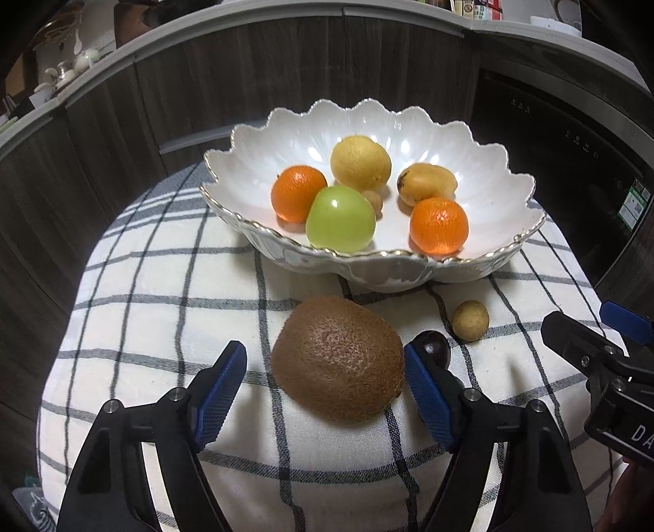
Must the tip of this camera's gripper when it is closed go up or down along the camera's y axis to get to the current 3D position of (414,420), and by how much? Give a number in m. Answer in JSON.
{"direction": "down", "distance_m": 0.043}

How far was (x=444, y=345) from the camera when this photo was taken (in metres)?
0.120

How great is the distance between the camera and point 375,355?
0.323ft

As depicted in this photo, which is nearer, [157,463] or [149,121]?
[157,463]

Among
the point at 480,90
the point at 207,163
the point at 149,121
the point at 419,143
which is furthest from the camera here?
the point at 149,121

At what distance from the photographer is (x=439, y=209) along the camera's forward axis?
0.522ft

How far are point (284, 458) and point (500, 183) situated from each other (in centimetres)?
27.8

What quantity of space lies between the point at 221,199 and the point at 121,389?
153 millimetres

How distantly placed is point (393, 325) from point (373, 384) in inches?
2.57

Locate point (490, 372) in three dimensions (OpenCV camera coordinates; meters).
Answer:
(0.107, 0.060, 0.127)

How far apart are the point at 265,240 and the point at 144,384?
0.420ft

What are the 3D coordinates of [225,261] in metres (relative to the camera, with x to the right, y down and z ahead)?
(-0.079, -0.014, 0.192)

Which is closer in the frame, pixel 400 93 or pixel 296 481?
pixel 296 481

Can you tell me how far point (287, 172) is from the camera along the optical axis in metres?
0.176

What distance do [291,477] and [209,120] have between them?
0.802 m

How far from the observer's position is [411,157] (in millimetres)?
265

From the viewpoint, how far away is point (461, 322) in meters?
0.135

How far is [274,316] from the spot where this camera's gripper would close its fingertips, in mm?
45

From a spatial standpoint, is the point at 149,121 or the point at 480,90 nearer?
the point at 480,90

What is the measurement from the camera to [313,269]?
0.436 ft

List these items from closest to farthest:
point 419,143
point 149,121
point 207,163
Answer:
point 207,163 < point 419,143 < point 149,121

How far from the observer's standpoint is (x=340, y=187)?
15.7 cm

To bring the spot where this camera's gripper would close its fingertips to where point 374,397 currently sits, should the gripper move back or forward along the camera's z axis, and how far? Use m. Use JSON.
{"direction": "back", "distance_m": 0.036}

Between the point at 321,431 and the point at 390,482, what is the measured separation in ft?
0.155

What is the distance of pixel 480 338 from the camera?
5.62 inches

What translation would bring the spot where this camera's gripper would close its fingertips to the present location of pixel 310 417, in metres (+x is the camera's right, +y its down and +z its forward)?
(-0.007, 0.039, -0.011)

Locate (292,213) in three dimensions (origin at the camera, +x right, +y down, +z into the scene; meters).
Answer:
(-0.024, -0.048, 0.181)
